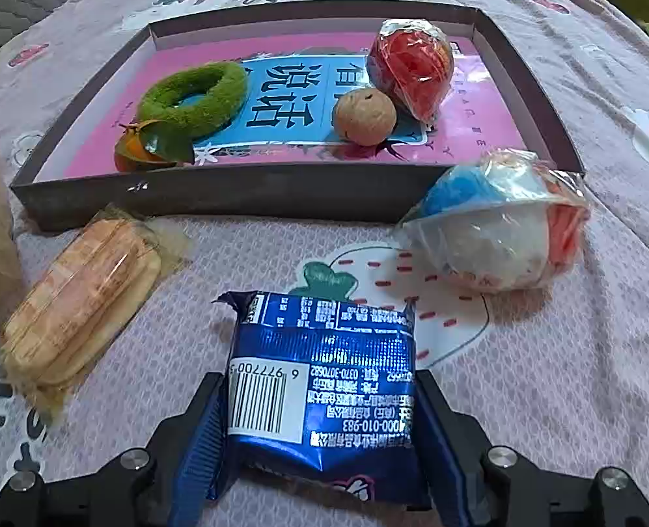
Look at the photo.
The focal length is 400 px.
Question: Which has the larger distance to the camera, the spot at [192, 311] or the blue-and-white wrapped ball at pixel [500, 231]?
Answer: spot at [192, 311]

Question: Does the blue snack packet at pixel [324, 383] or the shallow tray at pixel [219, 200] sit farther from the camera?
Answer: shallow tray

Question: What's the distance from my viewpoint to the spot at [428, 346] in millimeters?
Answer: 131

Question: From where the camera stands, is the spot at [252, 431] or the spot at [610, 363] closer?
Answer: spot at [252, 431]

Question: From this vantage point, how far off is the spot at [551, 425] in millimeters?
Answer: 111

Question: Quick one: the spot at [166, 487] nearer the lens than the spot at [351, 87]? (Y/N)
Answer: Y

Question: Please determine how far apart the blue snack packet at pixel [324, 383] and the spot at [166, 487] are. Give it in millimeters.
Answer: 48

